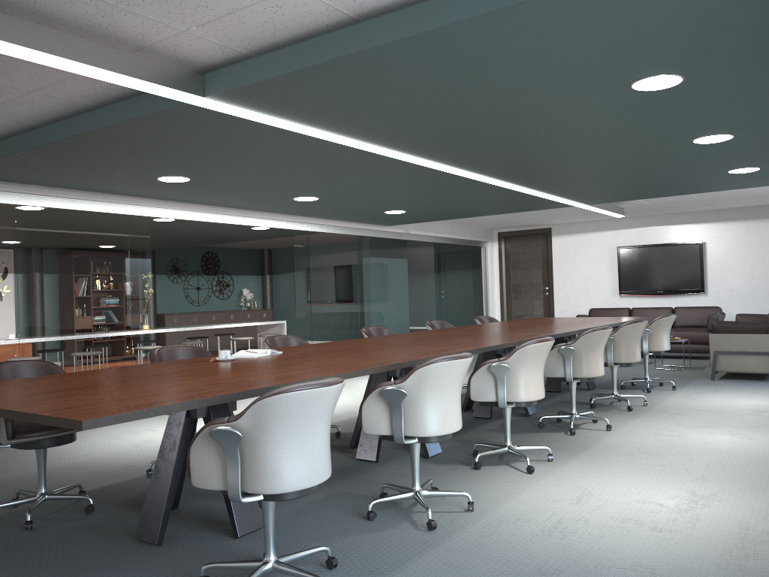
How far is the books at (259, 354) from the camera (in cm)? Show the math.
Edge pixels: (233, 354), (281, 353)
Real span ≈ 29.2 cm
Apparent span = √((281 - 233)² + (354 - 353)²) = 48 px
Focal length ≈ 670 px
Depth = focal length × real span / apparent span = 670 × 29.2 / 48 = 407.6 cm
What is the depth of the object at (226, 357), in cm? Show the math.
Edge pixels: (211, 358), (238, 357)
Real span ≈ 14.9 cm
Apparent span = √((238 - 211)² + (358 - 357)²) = 27 px
Depth = focal length × real span / apparent span = 670 × 14.9 / 27 = 369.7 cm
